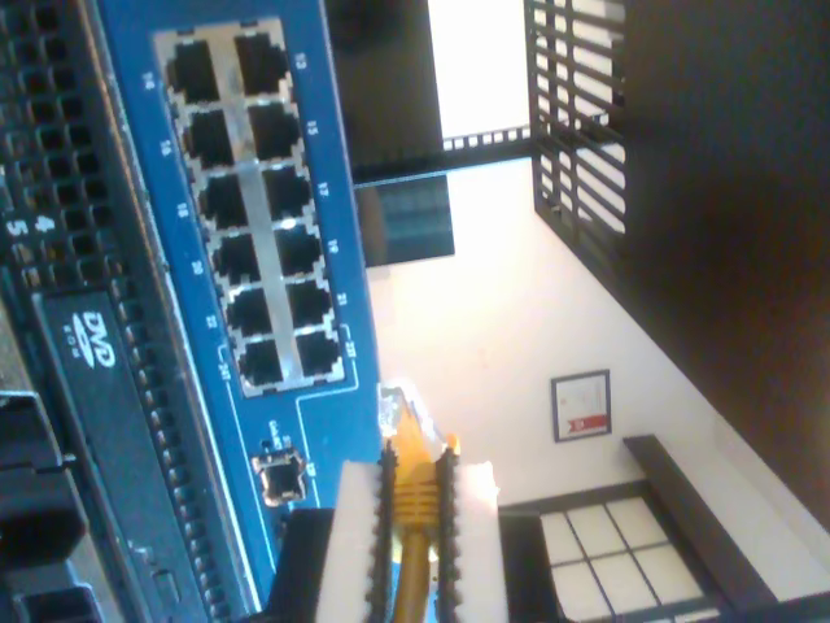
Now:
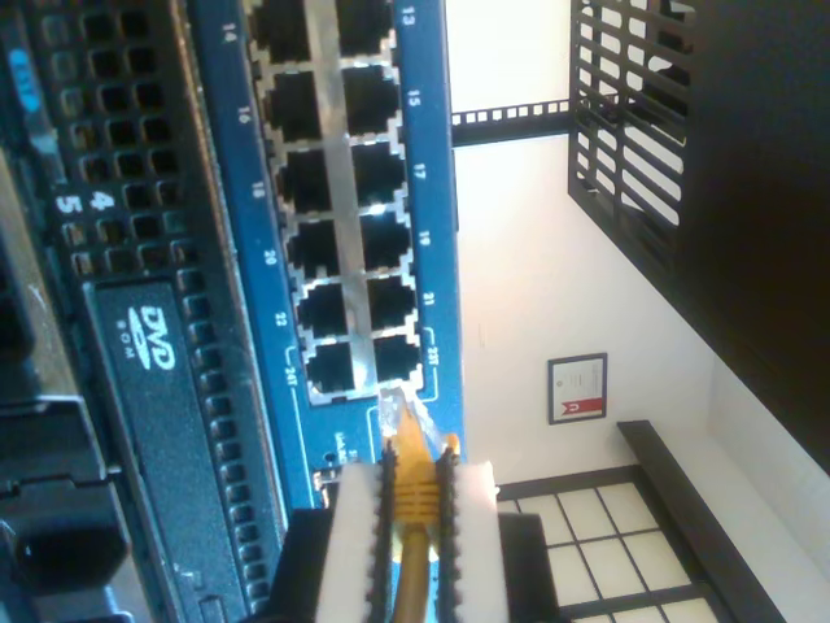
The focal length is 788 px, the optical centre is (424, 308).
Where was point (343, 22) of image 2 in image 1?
[245, 68]
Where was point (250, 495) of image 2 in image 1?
[191, 477]
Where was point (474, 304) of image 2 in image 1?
[473, 324]
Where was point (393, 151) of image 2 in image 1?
[299, 173]
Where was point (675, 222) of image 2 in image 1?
[621, 233]
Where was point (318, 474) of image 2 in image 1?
[256, 459]
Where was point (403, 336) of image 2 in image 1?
[323, 333]
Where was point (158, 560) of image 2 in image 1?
[114, 537]
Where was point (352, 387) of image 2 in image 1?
[280, 379]
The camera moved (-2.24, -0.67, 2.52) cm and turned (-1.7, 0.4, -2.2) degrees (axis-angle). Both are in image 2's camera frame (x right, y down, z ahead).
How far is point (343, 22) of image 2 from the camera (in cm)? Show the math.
In image 1: (245, 68)
Lens distortion: small
Without the rotation = (245, 68) rotated by (1.7, -0.4, 2.2) degrees = (247, 35)
Parallax in x = 247 - 343 = -96 px
Pixels from centre = 247 - 424 = -177 px
Depth = (focal length * move right - pixels from centre * move ahead) / parallax = (788 * (-2.24) - (-177) * 2.52) / (-96) = (-1765.12 - (-446.04)) / (-96) = -1319.08 / (-96) = 13.7 cm
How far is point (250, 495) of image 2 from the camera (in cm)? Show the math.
In image 1: (191, 477)
Lens distortion: small
Without the rotation = (191, 477) rotated by (1.7, -0.4, 2.2) degrees = (181, 444)
Parallax in x = 181 - 250 = -69 px
Pixels from centre = 181 - 424 = -243 px
Depth = (focal length * move right - pixels from centre * move ahead) / parallax = (788 * (-2.24) - (-243) * 2.52) / (-69) = (-1765.12 - (-612.36)) / (-69) = -1152.76 / (-69) = 16.7 cm
